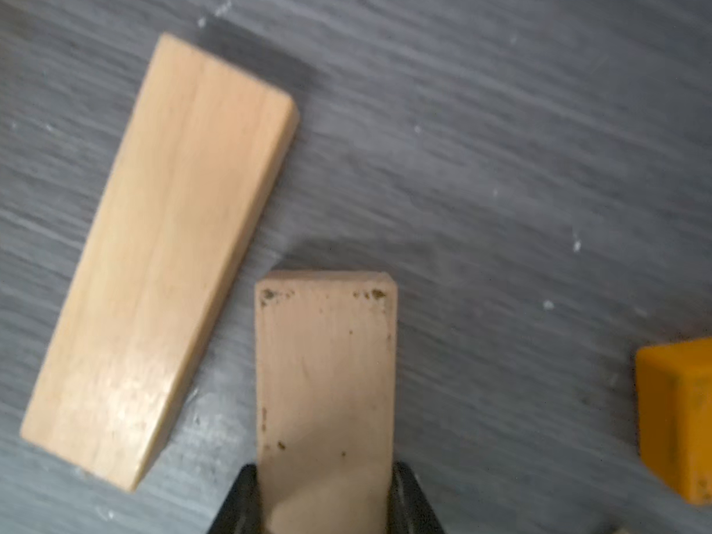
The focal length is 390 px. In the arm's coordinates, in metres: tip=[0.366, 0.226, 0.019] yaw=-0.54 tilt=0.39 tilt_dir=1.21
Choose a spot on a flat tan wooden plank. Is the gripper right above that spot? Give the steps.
Flat tan wooden plank: pixel (325, 392)
Going straight down, the gripper lands at: (333, 481)
Offset right in the picture ~ -0.001 m
Offset up in the picture ~ 0.026 m
Picture right, in the arm's axes = (cos(yaw), sin(yaw)) = (cos(-0.54), sin(-0.54)) = (0.858, -0.514)
Picture up, in the arm's axes = (-sin(yaw), cos(yaw)) = (0.514, 0.858)
Move = offset right * picture right + offset up * picture up = -0.001 * (0.858, -0.514) + 0.026 * (0.514, 0.858) = (0.013, 0.023) m
Goal = tip + move = (0.366, 0.226) + (0.013, 0.023) = (0.379, 0.249) m
Distance to move = sqrt(0.013**2 + 0.023**2) = 0.026 m
Lined up (within 0.02 m)? 0.026 >= 0.02, so no
